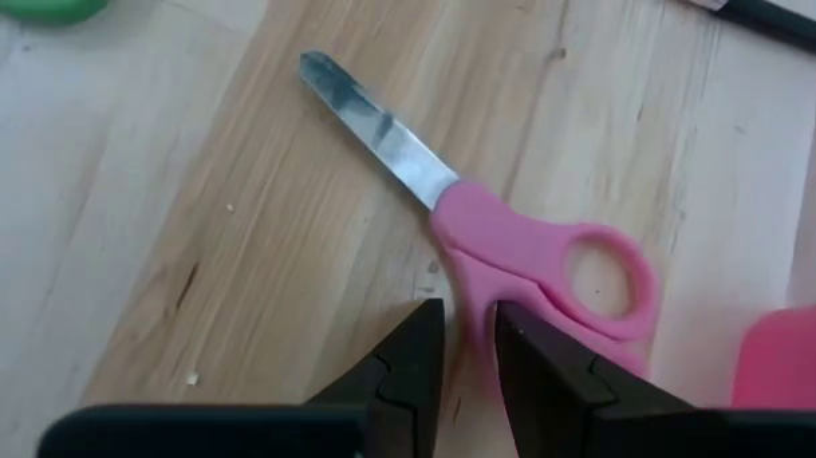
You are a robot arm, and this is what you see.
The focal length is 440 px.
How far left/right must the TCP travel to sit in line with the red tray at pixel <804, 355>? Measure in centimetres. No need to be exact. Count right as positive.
7

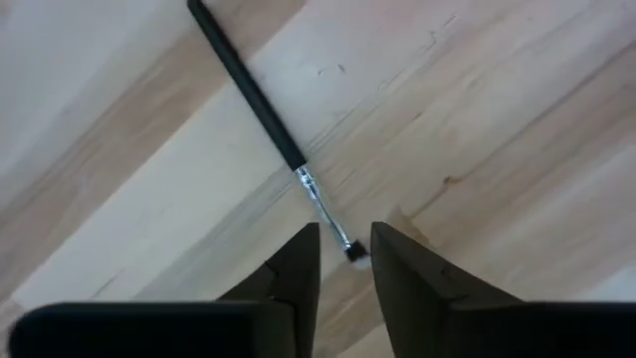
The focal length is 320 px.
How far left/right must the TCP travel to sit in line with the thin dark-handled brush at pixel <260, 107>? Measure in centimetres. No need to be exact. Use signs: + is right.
-4

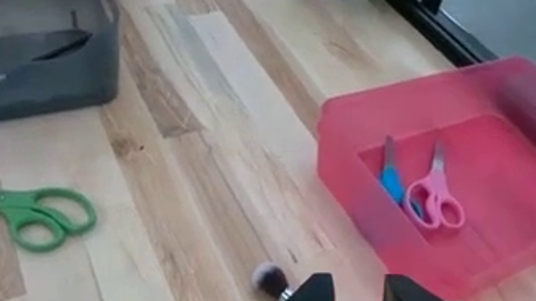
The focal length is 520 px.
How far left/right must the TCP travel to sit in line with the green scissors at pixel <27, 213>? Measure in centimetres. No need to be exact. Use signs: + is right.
-22

